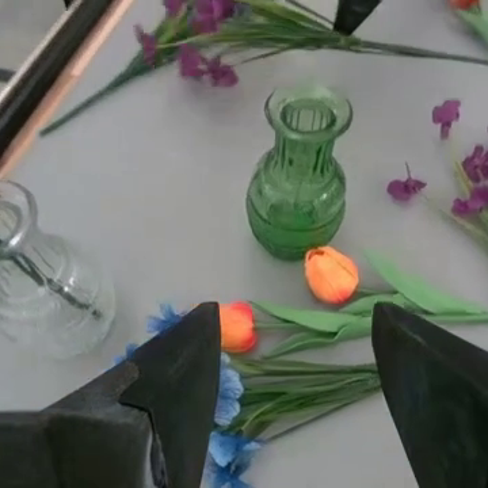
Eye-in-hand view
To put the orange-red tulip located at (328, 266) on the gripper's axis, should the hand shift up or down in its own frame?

Down

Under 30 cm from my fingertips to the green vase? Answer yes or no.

Yes

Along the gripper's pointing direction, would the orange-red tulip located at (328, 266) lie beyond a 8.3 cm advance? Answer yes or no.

Yes

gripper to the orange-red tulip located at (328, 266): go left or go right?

right

